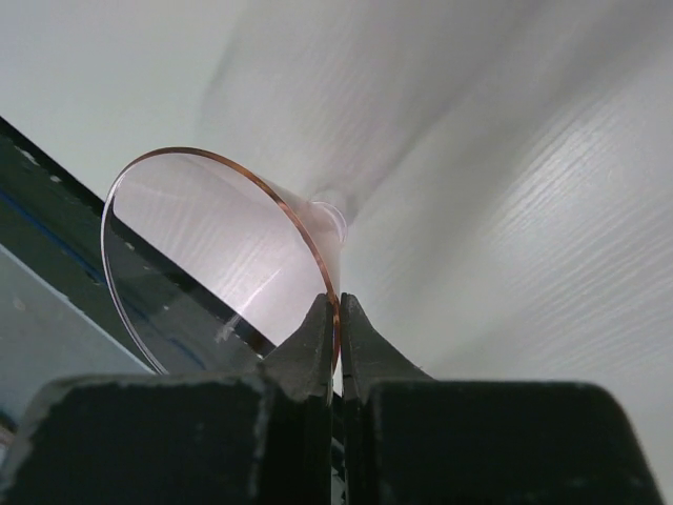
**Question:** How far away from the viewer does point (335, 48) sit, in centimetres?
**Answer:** 20 cm

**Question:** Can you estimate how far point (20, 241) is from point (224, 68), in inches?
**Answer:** 11 in

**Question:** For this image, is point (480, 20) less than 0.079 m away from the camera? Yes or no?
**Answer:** no

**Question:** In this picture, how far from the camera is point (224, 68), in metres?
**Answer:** 0.23 m

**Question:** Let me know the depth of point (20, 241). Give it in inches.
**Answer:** 15 in

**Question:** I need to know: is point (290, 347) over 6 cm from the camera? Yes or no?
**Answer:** yes

